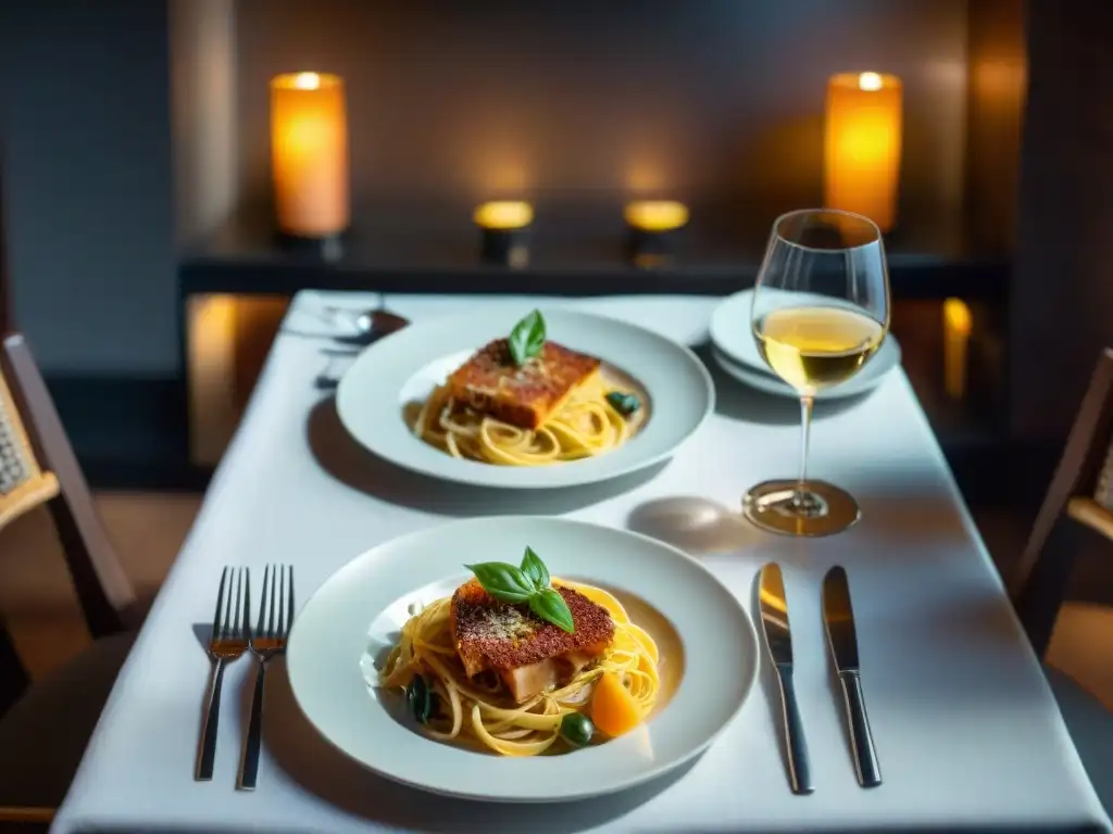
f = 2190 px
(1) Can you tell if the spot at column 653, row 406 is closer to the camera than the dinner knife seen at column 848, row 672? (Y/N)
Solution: N
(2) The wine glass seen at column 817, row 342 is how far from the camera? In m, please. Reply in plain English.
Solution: In camera coordinates, the wine glass seen at column 817, row 342 has a depth of 1.50 m.
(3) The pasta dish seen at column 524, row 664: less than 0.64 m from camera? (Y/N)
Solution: N
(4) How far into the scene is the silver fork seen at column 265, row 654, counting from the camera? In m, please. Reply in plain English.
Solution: The range from the camera to the silver fork seen at column 265, row 654 is 1.34 m.
